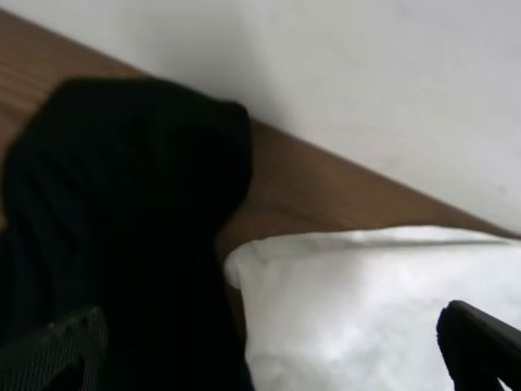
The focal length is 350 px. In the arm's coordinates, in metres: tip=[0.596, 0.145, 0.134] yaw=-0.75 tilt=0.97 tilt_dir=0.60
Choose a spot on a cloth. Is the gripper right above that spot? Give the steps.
Cloth: pixel (350, 291)
Going straight down, the gripper lands at: (202, 350)
Gap right in the image ≈ 0.107 m
Gap up in the image ≈ 0.045 m
Image right, in the arm's axes = (cos(yaw), sin(yaw)) = (cos(-0.75), sin(-0.75)) = (0.732, -0.682)
Image up, in the arm's axes = (-sin(yaw), cos(yaw)) = (0.682, 0.732)
Move = gap right · image right + gap up · image up = 0.107 · (0.732, -0.682) + 0.045 · (0.682, 0.732) = (0.109, -0.040) m
Goal = tip + move = (0.596, 0.145) + (0.109, -0.040) = (0.705, 0.105) m
Length of the move = √(0.109² + (-0.040)²) = 0.116 m
Lined up (within 0.02 m)? 0.116 ≥ 0.02, so no
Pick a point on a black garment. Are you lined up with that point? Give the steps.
Black garment: pixel (127, 168)
Going straight down, the gripper lands at: (202, 350)
Gap right in the image ≈ -0.060 m
Gap up in the image ≈ 0.105 m
Image right, in the arm's axes = (cos(yaw), sin(yaw)) = (cos(-0.75), sin(-0.75)) = (0.732, -0.682)
Image up, in the arm's axes = (-sin(yaw), cos(yaw)) = (0.682, 0.732)
Move = gap right · image right + gap up · image up = -0.060 · (0.732, -0.682) + 0.105 · (0.682, 0.732) = (0.028, 0.118) m
Goal = tip + move = (0.596, 0.145) + (0.028, 0.118) = (0.624, 0.263) m
Length of the move = √(0.028² + 0.118²) = 0.121 m
Lined up (within 0.02 m)? 0.121 ≥ 0.02, so no
